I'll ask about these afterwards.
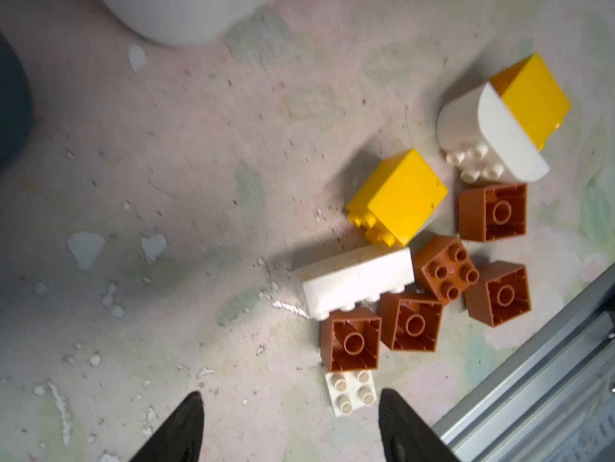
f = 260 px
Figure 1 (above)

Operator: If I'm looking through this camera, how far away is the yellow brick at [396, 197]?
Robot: 5.7 inches
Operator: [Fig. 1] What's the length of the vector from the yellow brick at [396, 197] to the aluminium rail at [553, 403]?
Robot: 9.6 inches
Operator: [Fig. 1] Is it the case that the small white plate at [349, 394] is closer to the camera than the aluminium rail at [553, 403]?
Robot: yes
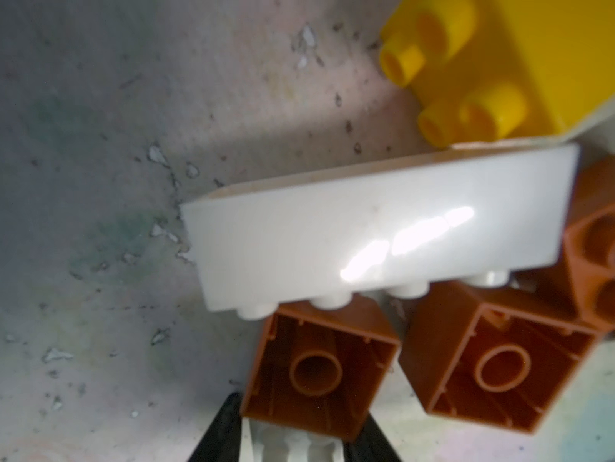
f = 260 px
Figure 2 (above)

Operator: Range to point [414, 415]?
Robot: 3.8 inches
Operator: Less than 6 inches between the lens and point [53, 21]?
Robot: yes
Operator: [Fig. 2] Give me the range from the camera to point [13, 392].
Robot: 3.3 inches
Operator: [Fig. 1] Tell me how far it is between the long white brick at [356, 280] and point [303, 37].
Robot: 5.3 inches
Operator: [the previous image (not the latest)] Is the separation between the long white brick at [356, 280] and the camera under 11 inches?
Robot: yes
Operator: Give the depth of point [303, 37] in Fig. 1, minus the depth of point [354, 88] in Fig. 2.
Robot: 3.5 inches
